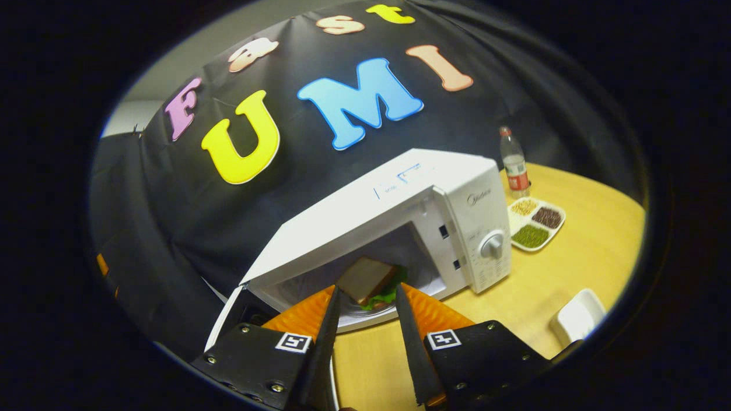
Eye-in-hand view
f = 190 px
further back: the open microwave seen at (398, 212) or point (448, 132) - point (448, 132)
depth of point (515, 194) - 40.5 cm
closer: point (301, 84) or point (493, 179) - point (493, 179)
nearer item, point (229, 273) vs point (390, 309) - point (390, 309)
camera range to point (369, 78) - 49.8 cm
